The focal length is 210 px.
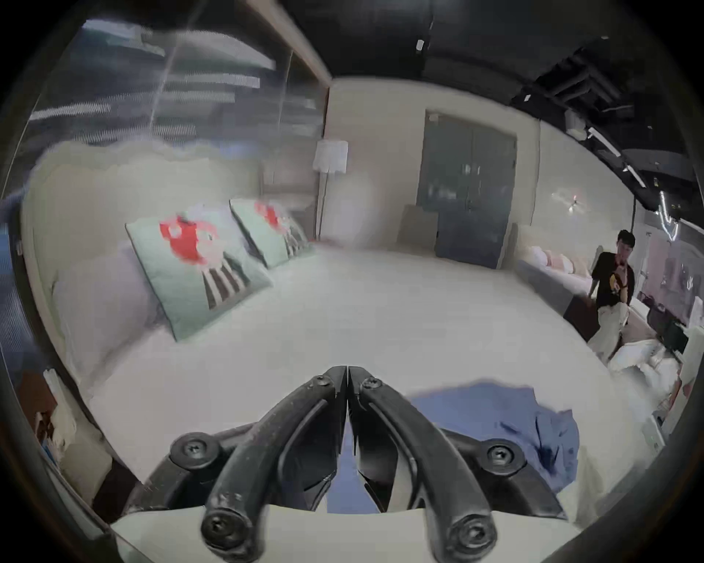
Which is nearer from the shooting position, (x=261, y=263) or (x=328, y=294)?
(x=328, y=294)

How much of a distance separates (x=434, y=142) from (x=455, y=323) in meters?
2.688

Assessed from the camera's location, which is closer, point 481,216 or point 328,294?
point 328,294

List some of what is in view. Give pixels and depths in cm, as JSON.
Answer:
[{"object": "pale bed", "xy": [380, 304], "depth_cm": 70.3}, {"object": "T-shirt", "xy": [494, 419], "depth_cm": 29.0}]

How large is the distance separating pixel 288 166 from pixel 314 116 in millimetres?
924

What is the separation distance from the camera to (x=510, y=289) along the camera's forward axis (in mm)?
980

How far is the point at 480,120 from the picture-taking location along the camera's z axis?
1.964 meters

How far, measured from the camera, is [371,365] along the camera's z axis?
17.25 inches

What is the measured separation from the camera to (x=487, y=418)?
0.971 feet

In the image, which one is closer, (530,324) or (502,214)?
(530,324)

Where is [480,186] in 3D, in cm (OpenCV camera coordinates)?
(176.6, -131.9, 234.2)

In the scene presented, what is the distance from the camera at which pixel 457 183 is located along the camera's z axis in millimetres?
2404

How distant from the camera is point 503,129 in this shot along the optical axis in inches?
75.74

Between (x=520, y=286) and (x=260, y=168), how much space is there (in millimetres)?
1972

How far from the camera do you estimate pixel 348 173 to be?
2.605 meters

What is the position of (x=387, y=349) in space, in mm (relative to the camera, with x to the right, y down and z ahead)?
(85, 169, 492)

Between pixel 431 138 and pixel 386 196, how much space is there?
1.057 meters

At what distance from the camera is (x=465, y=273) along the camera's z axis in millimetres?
1142
